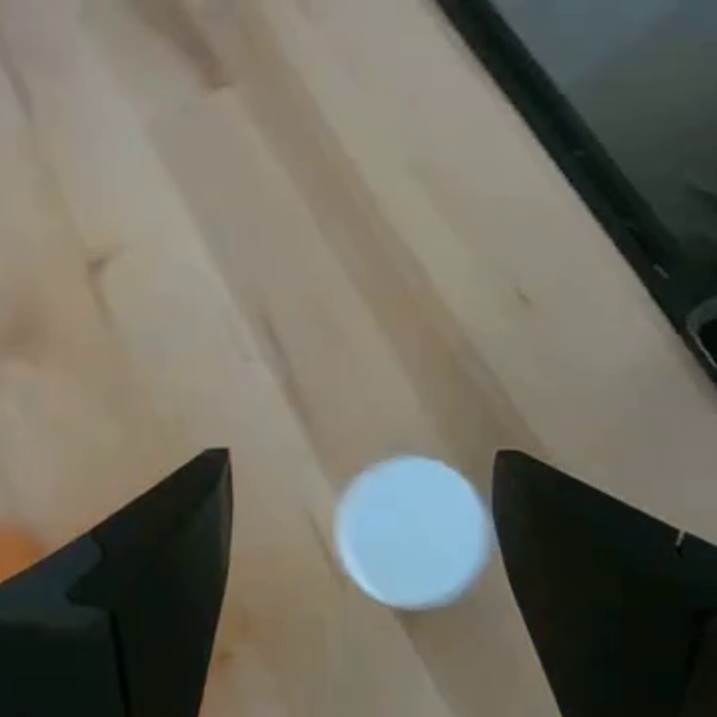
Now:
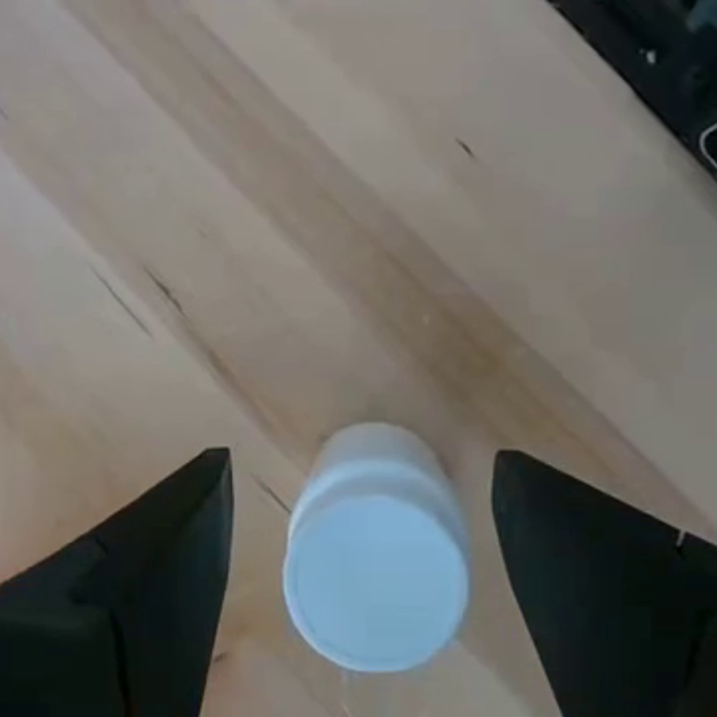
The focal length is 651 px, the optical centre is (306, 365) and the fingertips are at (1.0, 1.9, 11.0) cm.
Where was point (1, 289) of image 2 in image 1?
[144, 303]
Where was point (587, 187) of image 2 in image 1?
[606, 349]
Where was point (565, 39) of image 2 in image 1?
[604, 245]
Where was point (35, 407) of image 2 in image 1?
[137, 397]
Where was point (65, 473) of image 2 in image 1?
[141, 454]
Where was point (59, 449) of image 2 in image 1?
[144, 433]
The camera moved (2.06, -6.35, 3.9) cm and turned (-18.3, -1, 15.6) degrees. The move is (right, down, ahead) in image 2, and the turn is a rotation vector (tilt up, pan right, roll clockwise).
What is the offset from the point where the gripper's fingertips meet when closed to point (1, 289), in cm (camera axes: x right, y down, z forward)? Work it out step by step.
Same point in image 1: (144, 303)
Lens distortion: small
Corrected for the turn = (144, 303) rotated by (18.3, 1, -15.6) degrees = (103, 132)
Shift in y = 132 - 289 = -157 px
Pixels from centre = 132 - 365 = -233 px
Depth = (focal length * move down - pixels from centre * move ahead) / shift = (651 * (-6.35) - (-233) * 3.9) / (-157) = (-4133.85 - (-908.7)) / (-157) = -3225.15 / (-157) = 20.5 cm
Right of the camera = (x - centre x) * depth / focal length = (1 - 306) * 20.5 / 651 = -9.6 cm
Down from the camera = (y - centre y) * depth / focal length = (289 - 365) * 20.5 / 651 = -2.4 cm
From the fingertips = (right, down, depth) - fingertips = (-9.6, -2.4, 20.5) - (1.0, 1.9, 11.0) = (-10.6, -4.3, 9.5) cm
Would closing now pinch that exact spot? no
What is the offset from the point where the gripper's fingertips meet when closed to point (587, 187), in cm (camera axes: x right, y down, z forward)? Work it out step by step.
Same point in image 1: (606, 349)
Lens distortion: small
Corrected for the turn = (606, 349) rotated by (18.3, 1, -15.6) degrees = (599, 41)
Shift in y = 41 - 187 = -146 px
Pixels from centre = 41 - 365 = -324 px
Depth = (focal length * move down - pixels from centre * move ahead) / shift = (651 * (-6.35) - (-324) * 3.9) / (-146) = (-4133.85 - (-1263.6)) / (-146) = -2870.25 / (-146) = 19.7 cm
Right of the camera = (x - centre x) * depth / focal length = (587 - 306) * 19.7 / 651 = 8.5 cm
Down from the camera = (y - centre y) * depth / focal length = (187 - 365) * 19.7 / 651 = -5.4 cm
From the fingertips = (right, down, depth) - fingertips = (8.5, -5.4, 19.7) - (1.0, 1.9, 11.0) = (7.5, -7.3, 8.7) cm
Would closing now pinch that exact spot? no
